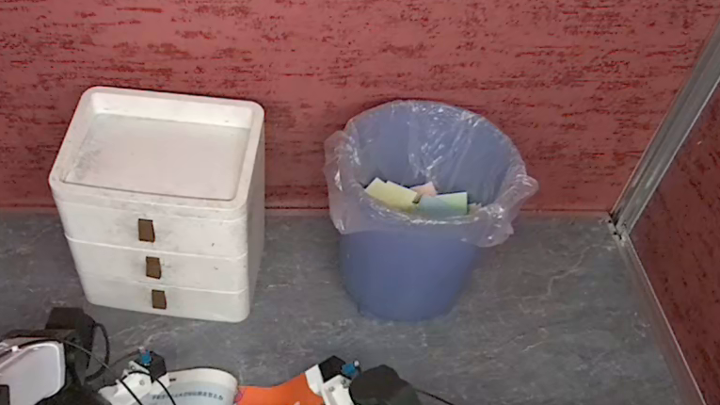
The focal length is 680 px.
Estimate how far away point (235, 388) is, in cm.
98.9
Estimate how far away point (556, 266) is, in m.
1.162
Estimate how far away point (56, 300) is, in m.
1.108
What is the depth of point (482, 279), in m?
1.147
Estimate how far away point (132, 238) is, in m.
0.949
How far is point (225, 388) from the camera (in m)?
0.979
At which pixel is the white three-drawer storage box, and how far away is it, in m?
(164, 212), 0.908 m
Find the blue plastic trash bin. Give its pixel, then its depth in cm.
(416, 221), 84.5 cm
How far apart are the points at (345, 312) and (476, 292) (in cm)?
22.4
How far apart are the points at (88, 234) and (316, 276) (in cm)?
39.1
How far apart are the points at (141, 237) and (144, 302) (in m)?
0.148
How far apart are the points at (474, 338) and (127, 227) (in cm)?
56.0
